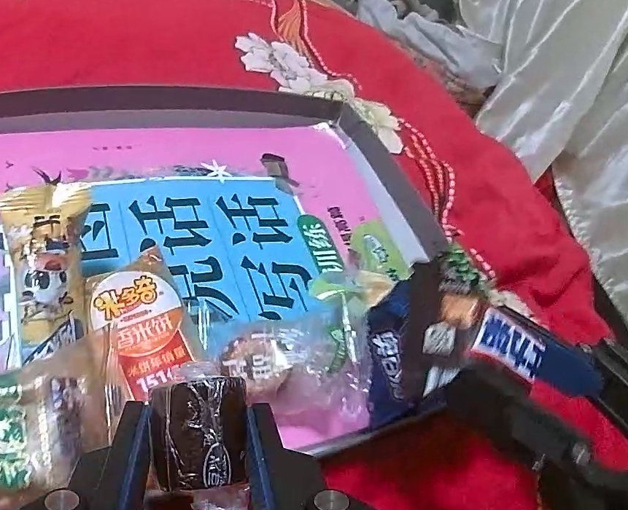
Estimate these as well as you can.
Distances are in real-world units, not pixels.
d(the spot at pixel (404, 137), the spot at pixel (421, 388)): 0.298m.
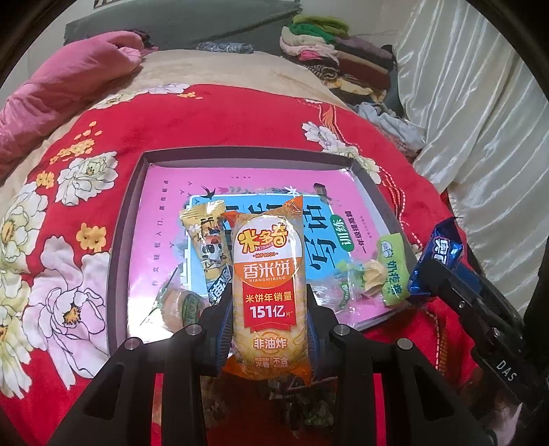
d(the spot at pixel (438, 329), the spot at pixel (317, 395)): 0.184m.
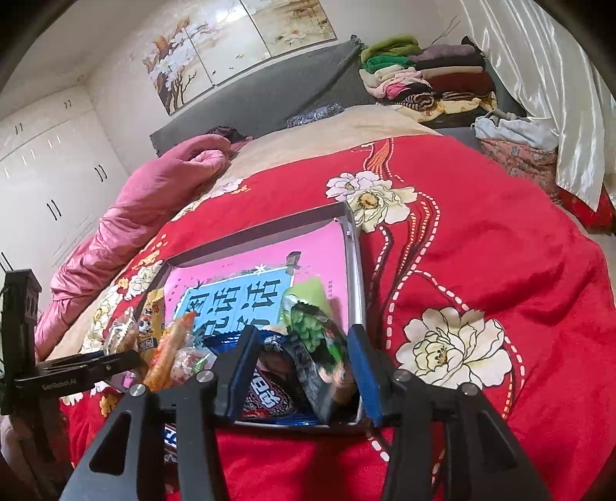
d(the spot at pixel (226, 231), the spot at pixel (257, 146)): 1.093m.
